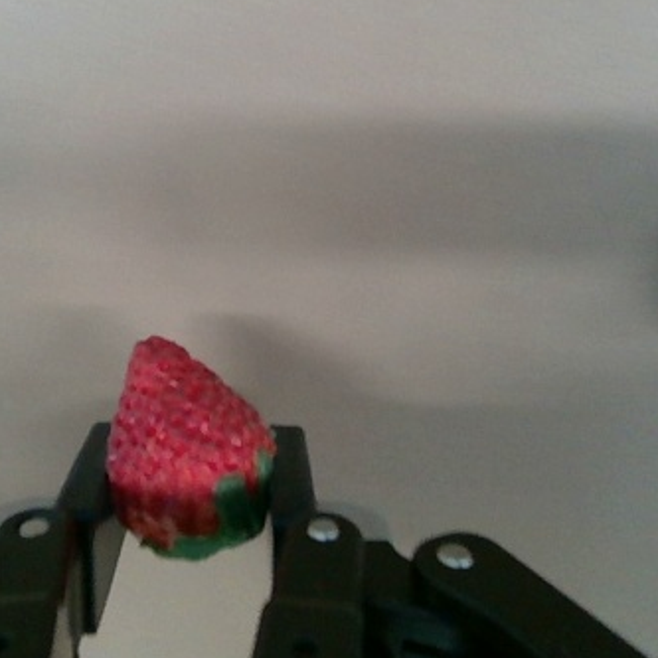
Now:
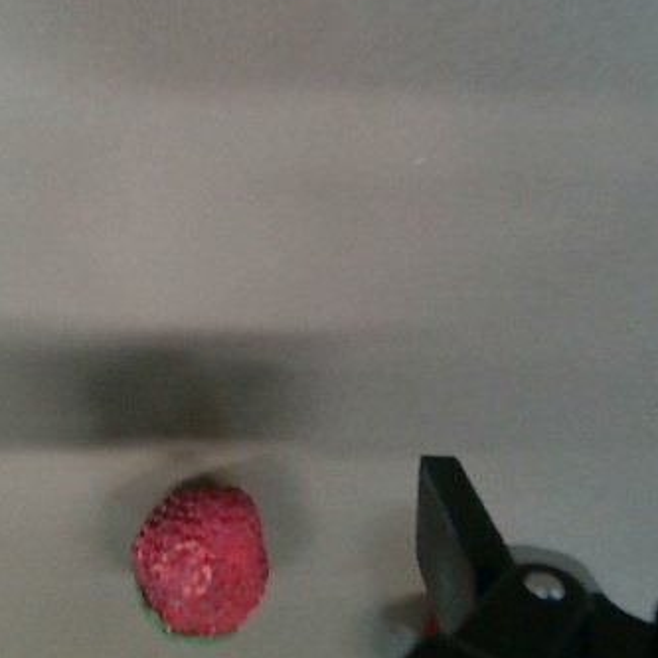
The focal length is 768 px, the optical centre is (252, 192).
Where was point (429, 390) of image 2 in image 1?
out of view
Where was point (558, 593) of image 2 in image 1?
on the gripper
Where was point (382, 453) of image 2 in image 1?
out of view
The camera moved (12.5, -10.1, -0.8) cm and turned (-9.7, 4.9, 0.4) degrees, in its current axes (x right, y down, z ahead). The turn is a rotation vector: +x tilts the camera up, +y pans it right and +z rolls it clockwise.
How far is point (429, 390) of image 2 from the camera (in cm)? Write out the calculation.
Match in image 1: out of view, so can't triangulate
Depth by eye: about 18.1 cm
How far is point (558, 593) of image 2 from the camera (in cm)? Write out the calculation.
Match in image 1: it moves with the camera, so can't triangulate
Depth by eye: about 10.1 cm
